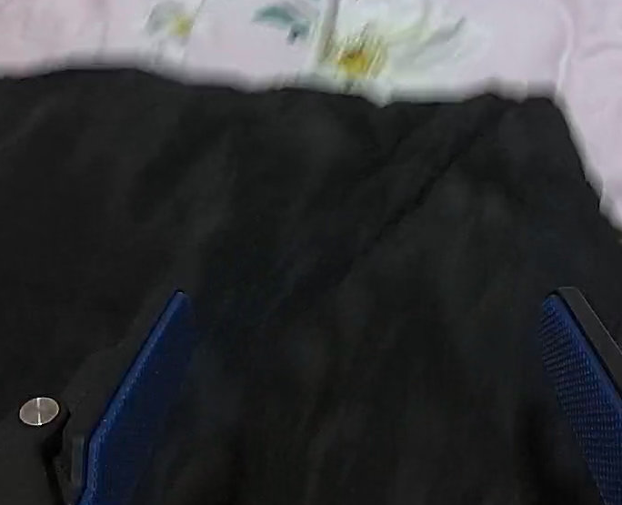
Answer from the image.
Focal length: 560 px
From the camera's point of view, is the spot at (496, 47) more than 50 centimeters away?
no
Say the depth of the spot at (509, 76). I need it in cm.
31.9 centimeters
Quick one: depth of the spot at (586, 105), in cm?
29.4 centimeters
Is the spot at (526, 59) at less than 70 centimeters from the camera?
yes
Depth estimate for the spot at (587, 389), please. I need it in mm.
92 millimeters
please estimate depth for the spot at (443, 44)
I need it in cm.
34.2 centimeters
